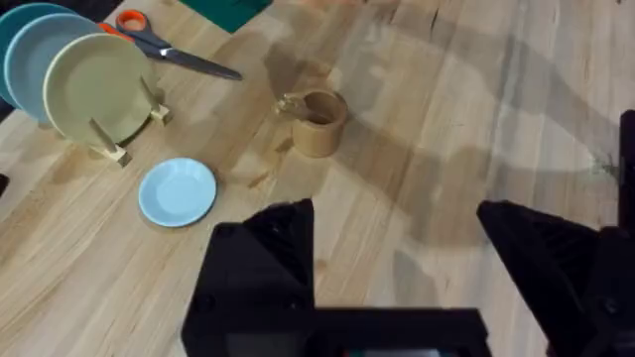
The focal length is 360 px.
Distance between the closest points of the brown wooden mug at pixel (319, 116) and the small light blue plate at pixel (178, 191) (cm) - 9.4 cm
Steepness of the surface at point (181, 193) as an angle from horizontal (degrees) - 0 deg
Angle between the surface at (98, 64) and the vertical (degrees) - 11 deg
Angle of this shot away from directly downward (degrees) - 27 deg
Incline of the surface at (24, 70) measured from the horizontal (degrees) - 81 deg
